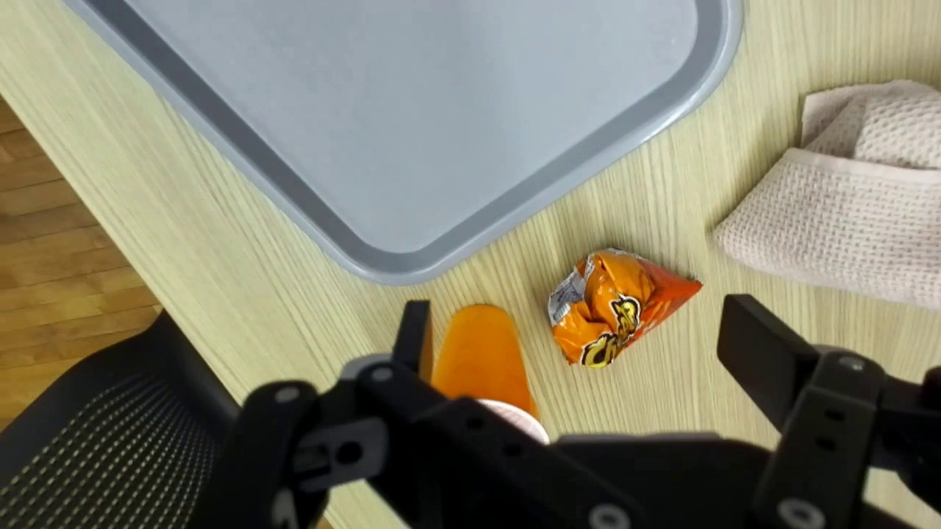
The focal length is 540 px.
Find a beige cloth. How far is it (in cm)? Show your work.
Location: (852, 206)
Endpoints: (826, 90), (826, 286)
Size in pixels = 286 - 90 = 196 px
Actual size ≈ 12.1 cm
Depth = focal length · actual size / size in pixels = 540 · 12.1 / 196 = 33.3 cm
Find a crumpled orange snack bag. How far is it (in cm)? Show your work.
Location: (621, 306)
Endpoints: (556, 342), (655, 264)
Size in pixels = √((655 - 556)² + (342 - 264)²) = 126 px
Actual size ≈ 8.7 cm
Depth = focal length · actual size / size in pixels = 540 · 8.7 / 126 = 37.3 cm
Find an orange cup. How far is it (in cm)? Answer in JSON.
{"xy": [482, 353], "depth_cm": 36.7}
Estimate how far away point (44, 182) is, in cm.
118.3
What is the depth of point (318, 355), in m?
0.46
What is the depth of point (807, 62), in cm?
32.7
